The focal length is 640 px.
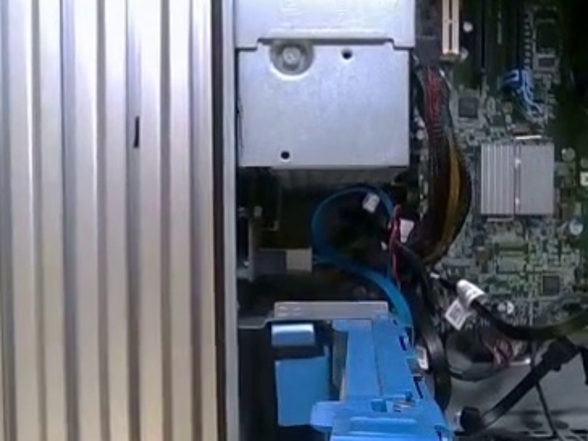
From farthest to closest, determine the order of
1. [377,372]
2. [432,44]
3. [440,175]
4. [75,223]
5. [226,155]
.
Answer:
[75,223], [432,44], [440,175], [226,155], [377,372]

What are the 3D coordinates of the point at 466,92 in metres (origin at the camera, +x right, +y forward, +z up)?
(0.101, 0.378, 0.075)

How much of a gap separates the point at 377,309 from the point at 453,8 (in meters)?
0.201

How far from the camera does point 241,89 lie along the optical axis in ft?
0.772

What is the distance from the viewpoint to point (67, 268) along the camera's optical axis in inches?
15.66

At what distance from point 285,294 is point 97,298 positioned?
6.53 inches

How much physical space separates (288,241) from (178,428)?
16.7 centimetres

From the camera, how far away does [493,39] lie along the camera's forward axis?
37.8cm

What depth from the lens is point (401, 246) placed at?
0.298 m

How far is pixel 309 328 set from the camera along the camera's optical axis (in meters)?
0.240

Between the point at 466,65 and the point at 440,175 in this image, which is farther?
the point at 466,65

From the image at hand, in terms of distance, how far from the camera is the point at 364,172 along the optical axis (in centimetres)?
24.5

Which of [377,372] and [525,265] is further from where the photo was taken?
[525,265]

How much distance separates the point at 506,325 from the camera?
1.178ft

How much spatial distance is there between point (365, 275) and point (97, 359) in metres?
0.194

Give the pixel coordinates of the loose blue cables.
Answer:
(317, 231)

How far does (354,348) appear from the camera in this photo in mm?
196

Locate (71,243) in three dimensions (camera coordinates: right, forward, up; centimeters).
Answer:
(-13.6, 39.9, -1.4)
